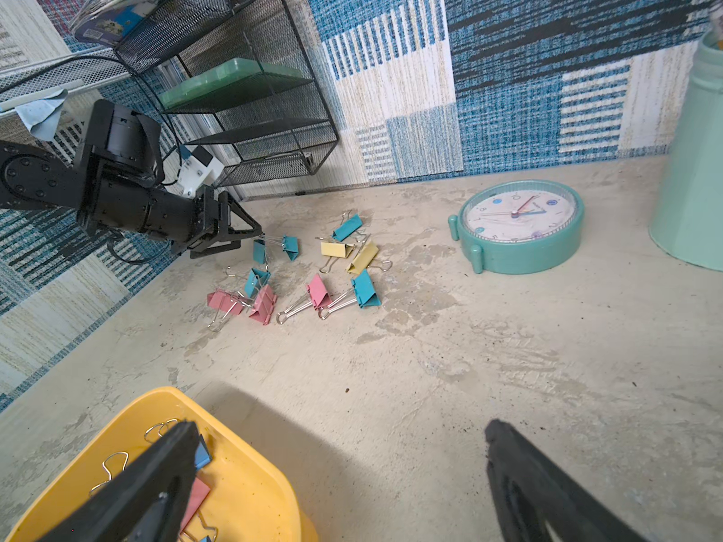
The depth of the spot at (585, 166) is 45 centimeters.
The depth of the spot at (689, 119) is 25 centimeters.
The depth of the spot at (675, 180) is 28 centimeters.
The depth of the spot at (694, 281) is 28 centimeters.
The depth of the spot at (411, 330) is 34 centimeters.
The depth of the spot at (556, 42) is 42 centimeters.
